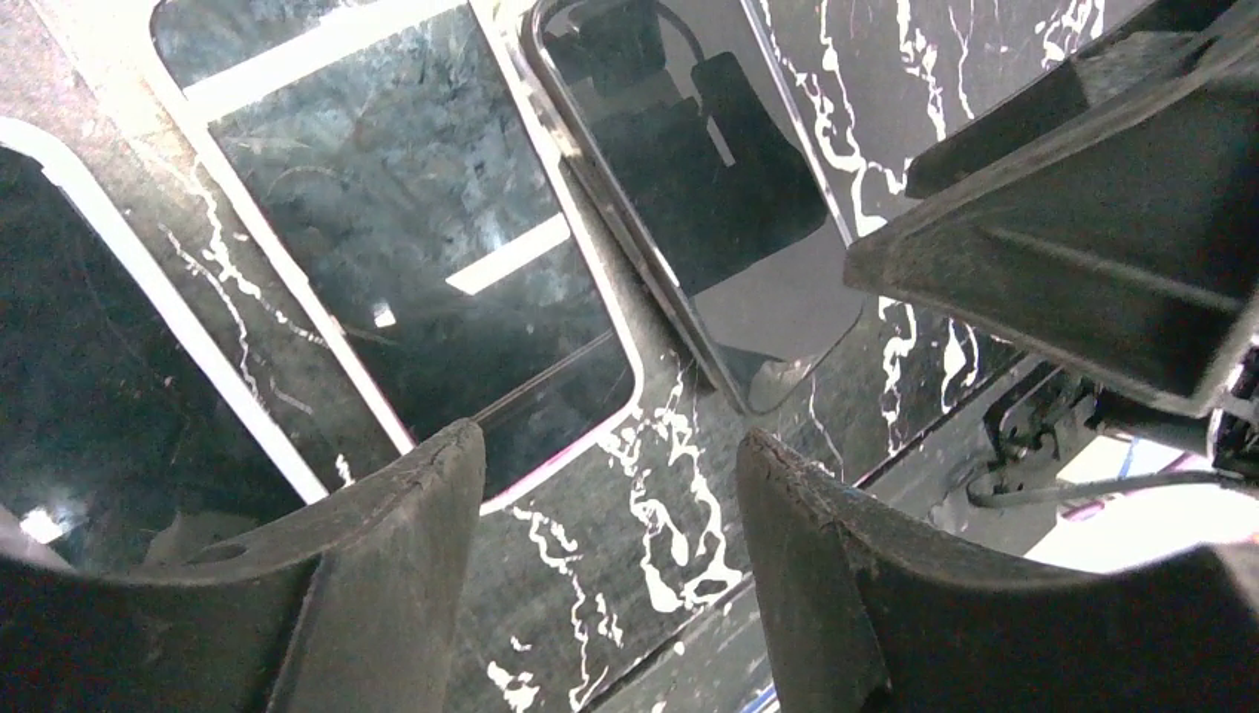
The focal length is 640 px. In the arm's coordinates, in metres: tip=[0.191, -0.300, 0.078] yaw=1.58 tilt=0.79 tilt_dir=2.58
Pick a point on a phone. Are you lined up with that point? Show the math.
Phone: pixel (697, 170)
Where the gripper would land if lowered straight down: (529, 388)
Gap right in the image ≈ 0.062 m
Gap up in the image ≈ 0.064 m
Image right, in the arm's axes = (cos(yaw), sin(yaw)) = (cos(1.58), sin(1.58)) = (-0.009, 1.000)
Image up, in the arm's axes = (-sin(yaw), cos(yaw)) = (-1.000, -0.009)
Move = gap right × image right + gap up × image up = 0.062 × (-0.009, 1.000) + 0.064 × (-1.000, -0.009) = (-0.065, 0.061) m
New position = tip + move = (0.191, -0.300) + (-0.065, 0.061) = (0.126, -0.239) m
Length of the move = √((-0.065)² + 0.061²) = 0.089 m
Lined up (within 0.02 m)? 0.089 ≥ 0.02, so no
